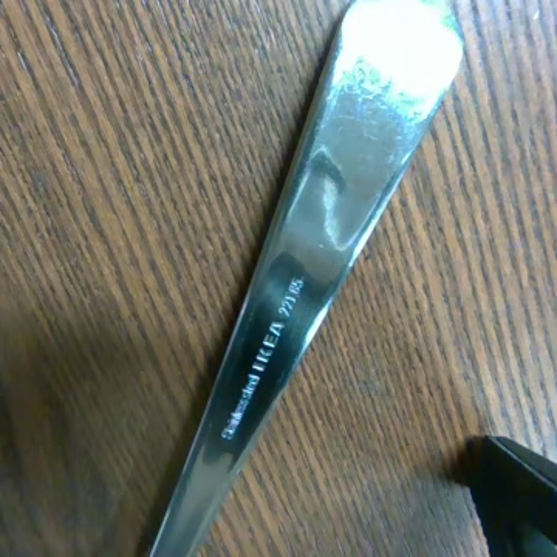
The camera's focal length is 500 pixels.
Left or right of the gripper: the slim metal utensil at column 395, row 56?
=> Right, judging by the image.
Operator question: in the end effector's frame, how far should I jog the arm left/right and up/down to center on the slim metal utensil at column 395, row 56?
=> Move 25 millimeters to the right and 70 millimeters up.
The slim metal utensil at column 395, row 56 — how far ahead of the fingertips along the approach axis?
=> 9 millimeters ahead.
